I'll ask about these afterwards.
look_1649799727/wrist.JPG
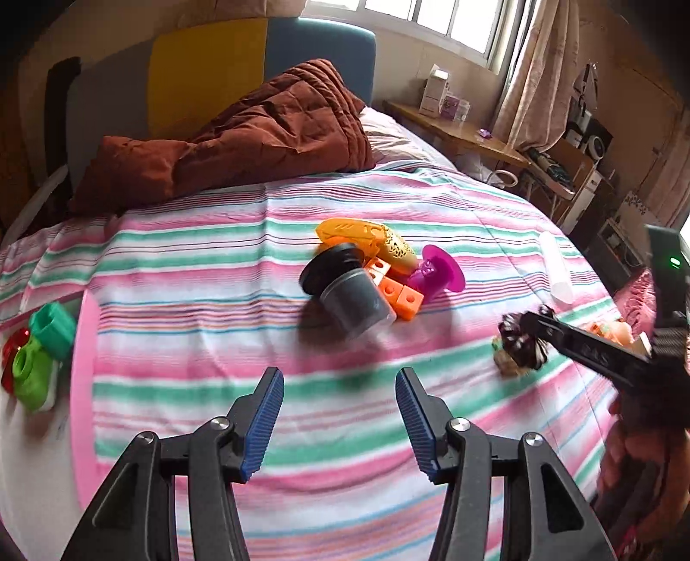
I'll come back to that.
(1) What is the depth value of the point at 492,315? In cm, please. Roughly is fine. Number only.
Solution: 25
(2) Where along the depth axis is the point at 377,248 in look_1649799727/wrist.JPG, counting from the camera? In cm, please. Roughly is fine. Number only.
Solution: 25
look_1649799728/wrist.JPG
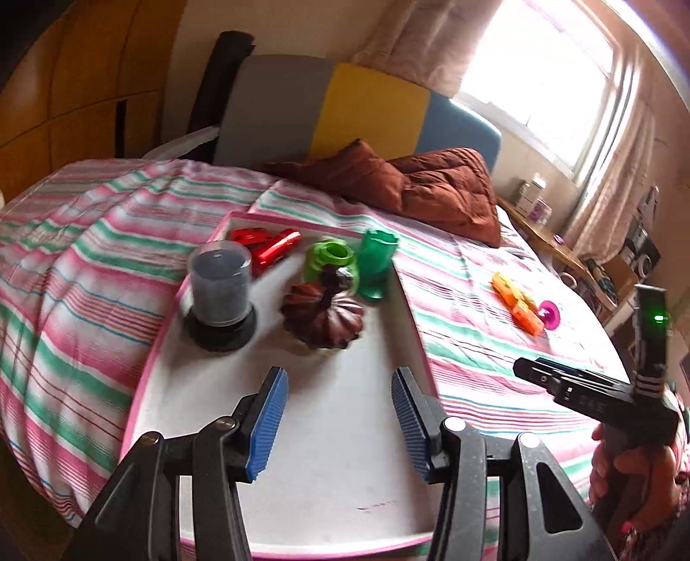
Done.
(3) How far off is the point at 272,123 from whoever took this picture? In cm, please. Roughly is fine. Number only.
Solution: 80
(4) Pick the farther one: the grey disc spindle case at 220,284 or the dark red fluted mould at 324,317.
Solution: dark red fluted mould
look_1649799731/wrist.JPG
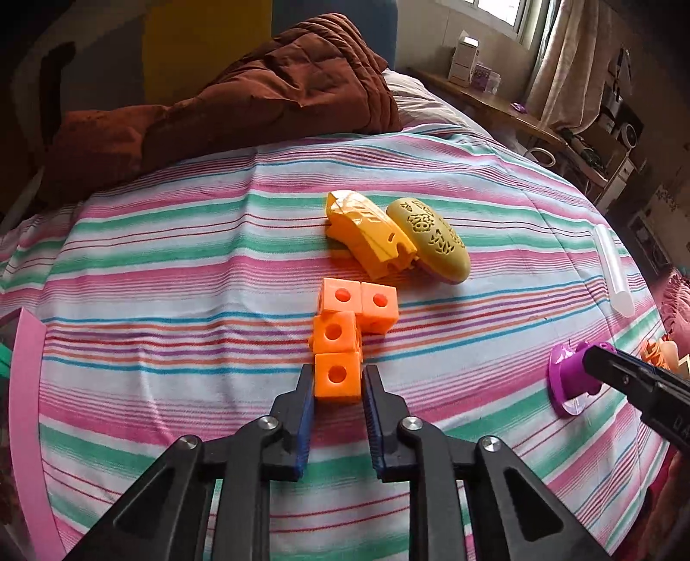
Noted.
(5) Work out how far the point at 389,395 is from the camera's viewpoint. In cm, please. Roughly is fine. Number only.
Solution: 9
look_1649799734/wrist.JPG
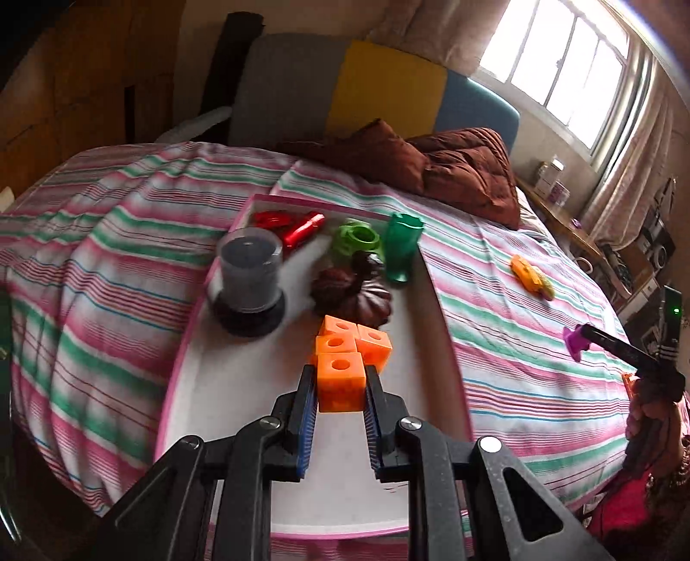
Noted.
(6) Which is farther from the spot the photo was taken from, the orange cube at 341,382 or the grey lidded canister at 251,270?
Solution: grey lidded canister
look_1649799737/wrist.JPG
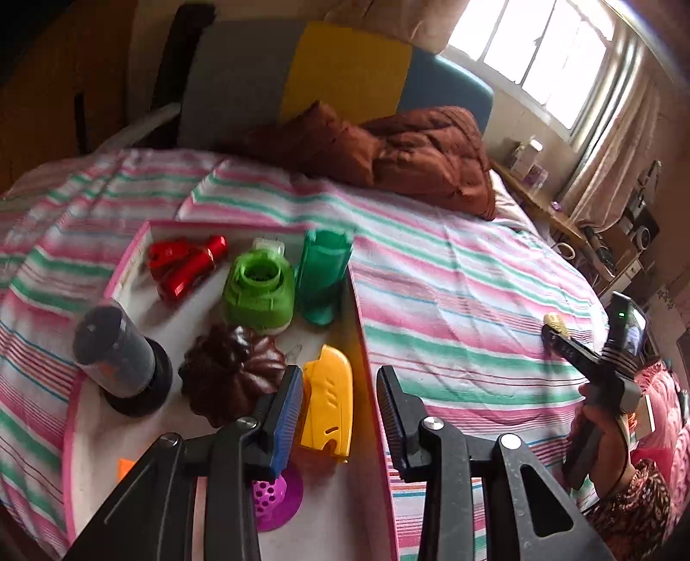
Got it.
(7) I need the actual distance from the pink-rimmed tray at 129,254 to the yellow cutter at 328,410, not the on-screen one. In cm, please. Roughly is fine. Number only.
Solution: 20
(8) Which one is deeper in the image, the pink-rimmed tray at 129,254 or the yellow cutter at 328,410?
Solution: pink-rimmed tray
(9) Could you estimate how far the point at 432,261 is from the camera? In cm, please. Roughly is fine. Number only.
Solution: 31
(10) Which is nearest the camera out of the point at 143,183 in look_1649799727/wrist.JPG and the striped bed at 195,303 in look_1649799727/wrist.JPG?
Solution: striped bed at 195,303 in look_1649799727/wrist.JPG
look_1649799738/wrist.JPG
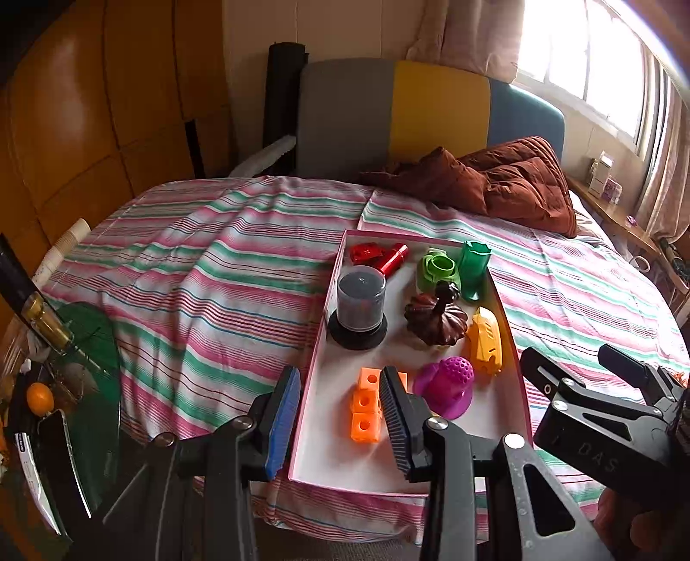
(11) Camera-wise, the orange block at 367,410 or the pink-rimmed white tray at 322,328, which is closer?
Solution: orange block
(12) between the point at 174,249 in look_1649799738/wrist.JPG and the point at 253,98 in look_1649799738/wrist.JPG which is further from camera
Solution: point at 253,98 in look_1649799738/wrist.JPG
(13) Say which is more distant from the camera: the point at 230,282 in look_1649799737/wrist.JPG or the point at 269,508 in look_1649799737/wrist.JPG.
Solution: point at 230,282 in look_1649799737/wrist.JPG
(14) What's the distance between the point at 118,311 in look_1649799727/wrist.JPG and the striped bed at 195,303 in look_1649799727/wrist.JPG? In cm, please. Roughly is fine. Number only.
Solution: 8
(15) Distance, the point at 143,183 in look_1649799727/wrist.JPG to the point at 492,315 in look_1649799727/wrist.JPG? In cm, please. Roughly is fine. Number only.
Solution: 45
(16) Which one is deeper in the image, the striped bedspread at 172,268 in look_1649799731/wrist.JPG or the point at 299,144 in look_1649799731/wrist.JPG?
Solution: point at 299,144 in look_1649799731/wrist.JPG
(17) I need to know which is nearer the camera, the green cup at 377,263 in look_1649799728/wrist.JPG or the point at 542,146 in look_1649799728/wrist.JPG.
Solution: green cup at 377,263 in look_1649799728/wrist.JPG
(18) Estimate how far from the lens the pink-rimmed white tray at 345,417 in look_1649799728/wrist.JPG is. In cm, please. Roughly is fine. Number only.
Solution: 17
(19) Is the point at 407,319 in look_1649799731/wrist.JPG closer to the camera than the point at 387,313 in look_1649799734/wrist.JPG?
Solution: yes
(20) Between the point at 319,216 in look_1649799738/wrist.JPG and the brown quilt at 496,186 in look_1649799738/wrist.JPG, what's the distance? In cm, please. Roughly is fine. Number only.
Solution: 37
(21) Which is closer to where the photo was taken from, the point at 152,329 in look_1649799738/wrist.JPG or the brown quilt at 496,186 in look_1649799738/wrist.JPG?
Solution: point at 152,329 in look_1649799738/wrist.JPG
